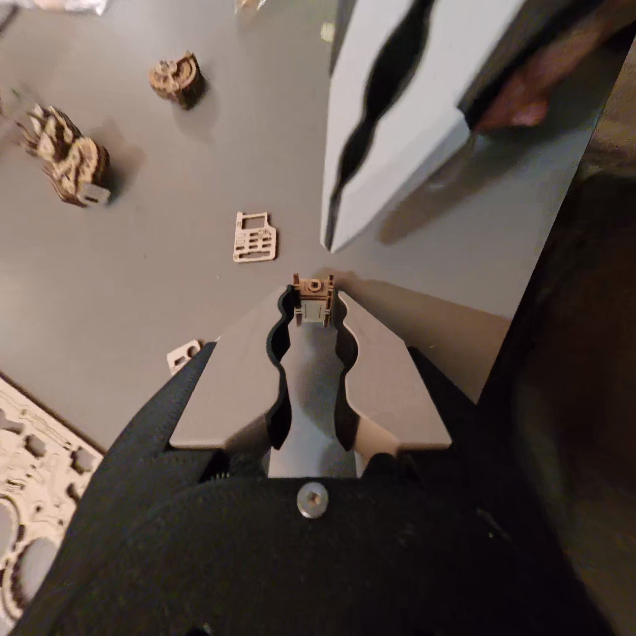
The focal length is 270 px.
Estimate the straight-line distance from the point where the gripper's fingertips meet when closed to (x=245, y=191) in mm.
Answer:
97

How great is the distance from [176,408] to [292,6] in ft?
1.06

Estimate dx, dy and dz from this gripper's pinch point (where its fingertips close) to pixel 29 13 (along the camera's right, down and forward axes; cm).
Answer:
(-32.8, -33.1, 15.1)

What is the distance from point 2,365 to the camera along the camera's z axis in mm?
189

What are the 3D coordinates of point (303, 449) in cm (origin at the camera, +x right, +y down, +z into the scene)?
(-0.7, 6.9, 14.0)

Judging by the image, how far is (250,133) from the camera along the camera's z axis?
0.20 metres

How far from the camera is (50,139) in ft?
0.63

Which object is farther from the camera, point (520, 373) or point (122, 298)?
point (122, 298)

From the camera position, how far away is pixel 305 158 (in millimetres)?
184

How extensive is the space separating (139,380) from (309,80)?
9.62 inches

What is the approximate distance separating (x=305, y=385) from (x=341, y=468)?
0.147 ft

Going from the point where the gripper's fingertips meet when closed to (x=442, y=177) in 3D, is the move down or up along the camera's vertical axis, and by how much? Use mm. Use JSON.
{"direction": "up", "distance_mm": 61}

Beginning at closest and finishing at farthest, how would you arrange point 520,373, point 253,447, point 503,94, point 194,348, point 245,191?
1. point 253,447
2. point 503,94
3. point 520,373
4. point 194,348
5. point 245,191

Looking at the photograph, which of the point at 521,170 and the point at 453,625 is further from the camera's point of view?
the point at 521,170

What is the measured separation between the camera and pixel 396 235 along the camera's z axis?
0.16m

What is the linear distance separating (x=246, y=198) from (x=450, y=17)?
139mm

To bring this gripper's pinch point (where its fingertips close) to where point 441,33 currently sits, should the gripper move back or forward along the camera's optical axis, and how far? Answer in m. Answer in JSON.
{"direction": "back", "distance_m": 0.073}

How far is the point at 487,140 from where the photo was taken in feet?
0.53

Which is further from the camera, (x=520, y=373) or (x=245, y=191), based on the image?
(x=245, y=191)

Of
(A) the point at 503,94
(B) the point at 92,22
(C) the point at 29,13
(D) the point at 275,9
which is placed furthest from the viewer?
(C) the point at 29,13

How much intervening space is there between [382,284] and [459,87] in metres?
0.09

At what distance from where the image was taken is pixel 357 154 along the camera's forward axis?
108 millimetres

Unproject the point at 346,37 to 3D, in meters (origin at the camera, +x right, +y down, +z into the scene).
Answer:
(0.011, -0.105, 0.100)

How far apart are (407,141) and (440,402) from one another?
8.3cm

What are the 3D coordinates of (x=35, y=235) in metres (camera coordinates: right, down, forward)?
(-0.227, -0.066, 0.214)

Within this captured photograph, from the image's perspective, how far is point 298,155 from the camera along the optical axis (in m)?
0.19

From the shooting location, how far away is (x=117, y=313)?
182 millimetres
